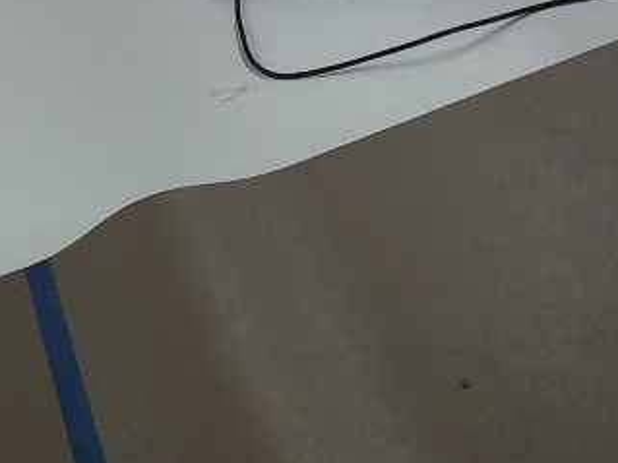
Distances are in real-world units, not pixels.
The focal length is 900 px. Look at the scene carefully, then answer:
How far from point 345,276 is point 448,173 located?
0.060 metres

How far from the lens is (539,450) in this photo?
0.270 m

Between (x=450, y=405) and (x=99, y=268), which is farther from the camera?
(x=99, y=268)

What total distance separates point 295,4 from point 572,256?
13.23 inches

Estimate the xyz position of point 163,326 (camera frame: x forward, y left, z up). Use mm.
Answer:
(316, 52, -34)

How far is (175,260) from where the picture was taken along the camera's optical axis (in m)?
0.334

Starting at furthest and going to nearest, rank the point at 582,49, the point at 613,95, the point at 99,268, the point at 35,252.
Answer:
1. the point at 582,49
2. the point at 35,252
3. the point at 613,95
4. the point at 99,268

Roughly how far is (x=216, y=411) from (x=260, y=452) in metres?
0.022

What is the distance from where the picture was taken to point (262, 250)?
0.333 metres

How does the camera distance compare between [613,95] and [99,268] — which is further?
[613,95]

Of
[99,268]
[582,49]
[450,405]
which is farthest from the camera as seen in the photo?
[582,49]

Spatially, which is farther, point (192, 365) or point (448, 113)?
point (448, 113)

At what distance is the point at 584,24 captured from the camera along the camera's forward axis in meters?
0.551

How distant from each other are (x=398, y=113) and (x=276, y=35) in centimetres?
10.7

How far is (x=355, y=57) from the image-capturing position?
55.6cm

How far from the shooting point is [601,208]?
1.070ft

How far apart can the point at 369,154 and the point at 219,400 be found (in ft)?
0.391

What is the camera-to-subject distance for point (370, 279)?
0.319 metres

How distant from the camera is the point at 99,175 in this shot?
1.705 feet

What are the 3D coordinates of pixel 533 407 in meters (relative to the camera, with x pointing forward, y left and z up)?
(0.280, -0.070, -0.055)

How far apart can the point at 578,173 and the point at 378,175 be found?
0.240ft

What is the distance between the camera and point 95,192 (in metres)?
0.511

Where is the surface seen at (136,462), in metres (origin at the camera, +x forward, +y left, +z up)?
(0.284, 0.055, -0.074)
